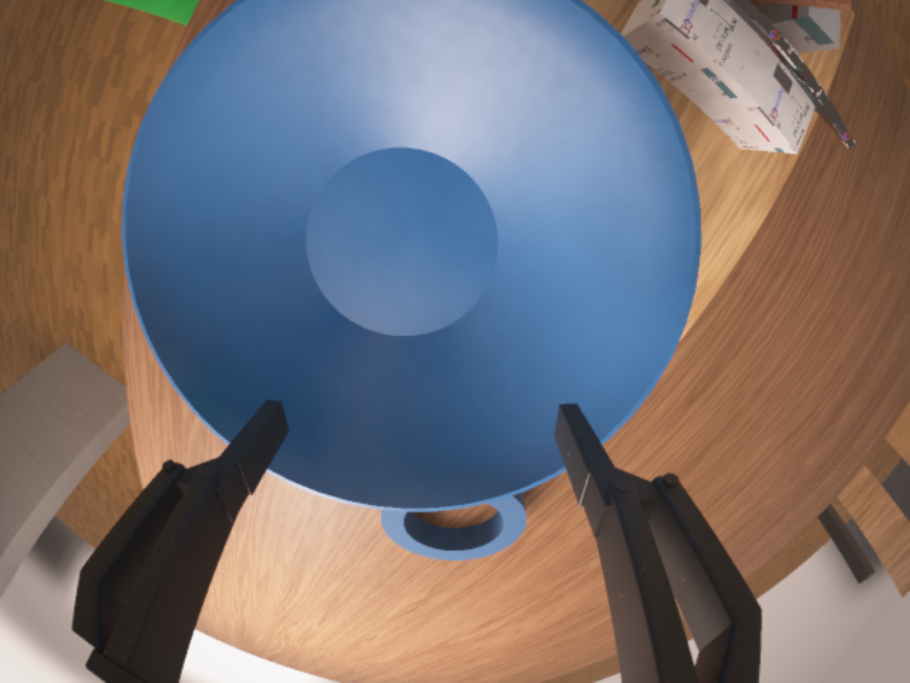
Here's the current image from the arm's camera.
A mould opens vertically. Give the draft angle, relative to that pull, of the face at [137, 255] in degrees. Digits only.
28
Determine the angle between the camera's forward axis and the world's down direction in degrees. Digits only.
27
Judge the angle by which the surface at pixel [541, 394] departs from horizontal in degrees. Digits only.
40
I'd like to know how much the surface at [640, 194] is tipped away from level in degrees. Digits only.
44
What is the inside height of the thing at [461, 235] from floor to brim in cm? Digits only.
6
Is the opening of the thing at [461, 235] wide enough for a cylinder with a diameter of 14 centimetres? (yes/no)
Yes.
